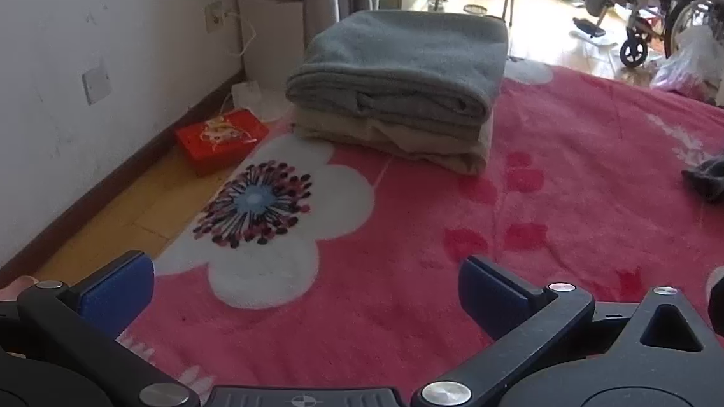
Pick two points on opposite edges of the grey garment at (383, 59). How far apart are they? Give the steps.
Real span ≈ 22.9 cm
Edges: (310, 45), (501, 82)
Span in the image = √((501 - 310)² + (82 - 45)²) = 195 px
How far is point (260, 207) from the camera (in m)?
0.47
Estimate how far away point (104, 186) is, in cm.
119.0
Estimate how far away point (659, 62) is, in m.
1.79
